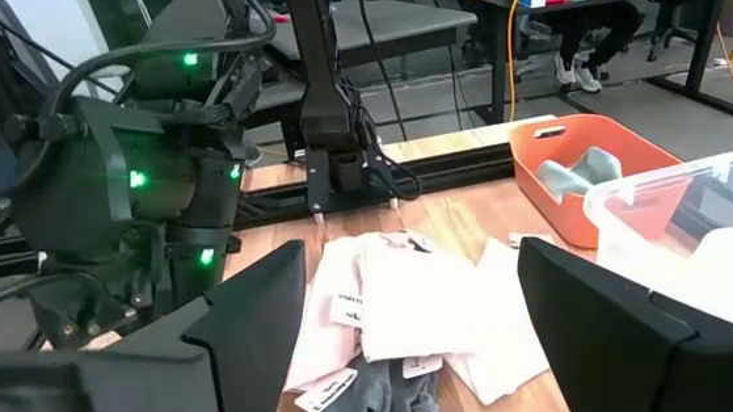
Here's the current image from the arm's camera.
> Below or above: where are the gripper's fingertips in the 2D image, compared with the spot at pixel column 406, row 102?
The gripper's fingertips appear below the spot at pixel column 406, row 102 in the 2D image.
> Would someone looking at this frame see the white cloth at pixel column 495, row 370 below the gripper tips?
Yes.
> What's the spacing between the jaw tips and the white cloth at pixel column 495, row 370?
The gap between the jaw tips and the white cloth at pixel column 495, row 370 is about 30.3 cm.
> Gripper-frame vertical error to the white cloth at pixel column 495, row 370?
For the arm to point straight at the white cloth at pixel column 495, row 370, its up/down shift in the end effector's frame is 22.3 cm down.
